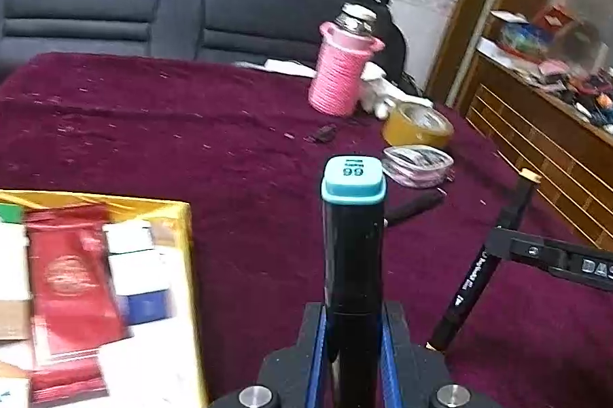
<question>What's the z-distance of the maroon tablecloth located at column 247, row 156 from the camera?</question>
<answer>19.5 in.</answer>
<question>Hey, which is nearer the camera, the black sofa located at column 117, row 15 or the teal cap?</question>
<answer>The teal cap.</answer>
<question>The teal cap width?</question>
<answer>0.5 in.</answer>
